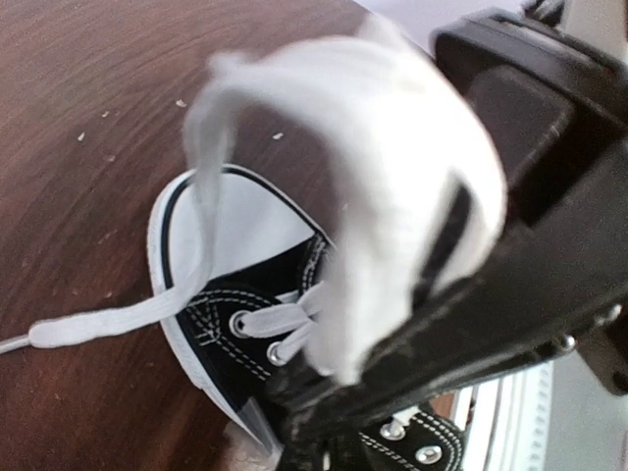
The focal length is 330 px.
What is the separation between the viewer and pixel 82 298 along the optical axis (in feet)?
0.39

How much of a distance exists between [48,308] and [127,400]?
0.173 ft

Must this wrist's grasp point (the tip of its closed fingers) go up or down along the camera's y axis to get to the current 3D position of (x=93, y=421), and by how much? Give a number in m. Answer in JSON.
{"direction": "down", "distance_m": 0.019}

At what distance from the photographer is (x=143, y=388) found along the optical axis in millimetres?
116

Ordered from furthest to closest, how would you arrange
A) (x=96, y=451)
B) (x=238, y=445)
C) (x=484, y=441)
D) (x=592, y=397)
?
(x=592, y=397)
(x=484, y=441)
(x=238, y=445)
(x=96, y=451)

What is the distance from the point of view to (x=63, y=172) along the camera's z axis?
0.434 ft

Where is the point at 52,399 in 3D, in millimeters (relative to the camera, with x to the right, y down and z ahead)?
(-110, 63, 94)

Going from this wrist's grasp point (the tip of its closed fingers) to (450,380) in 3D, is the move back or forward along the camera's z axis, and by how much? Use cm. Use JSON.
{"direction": "back", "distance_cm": 4.9}

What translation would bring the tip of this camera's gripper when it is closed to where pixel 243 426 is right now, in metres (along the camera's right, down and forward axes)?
(-0.031, 0.015, 0.017)

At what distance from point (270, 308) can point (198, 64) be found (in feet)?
0.64

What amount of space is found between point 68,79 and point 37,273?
0.428ft

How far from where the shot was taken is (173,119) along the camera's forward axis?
177 mm

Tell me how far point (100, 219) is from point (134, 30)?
17.0cm

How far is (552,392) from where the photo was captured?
23.7 cm

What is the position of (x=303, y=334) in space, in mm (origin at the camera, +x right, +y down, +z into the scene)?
(-7, 31, 113)

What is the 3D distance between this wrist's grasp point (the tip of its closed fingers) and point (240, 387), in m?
0.03

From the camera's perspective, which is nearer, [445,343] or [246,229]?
[445,343]

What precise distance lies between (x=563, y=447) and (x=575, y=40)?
338 millimetres

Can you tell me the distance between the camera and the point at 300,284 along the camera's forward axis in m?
0.13

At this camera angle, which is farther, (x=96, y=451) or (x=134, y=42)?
(x=134, y=42)

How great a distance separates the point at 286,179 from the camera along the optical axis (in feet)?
0.65

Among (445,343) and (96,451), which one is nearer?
(445,343)

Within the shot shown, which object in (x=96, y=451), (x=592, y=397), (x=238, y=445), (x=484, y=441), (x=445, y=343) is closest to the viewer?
(x=445, y=343)

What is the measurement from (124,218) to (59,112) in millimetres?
87

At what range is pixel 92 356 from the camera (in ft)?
0.36

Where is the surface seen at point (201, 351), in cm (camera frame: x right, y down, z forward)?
(-4.3, 3.8, 10.9)

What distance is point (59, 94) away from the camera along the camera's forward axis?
14.5 centimetres
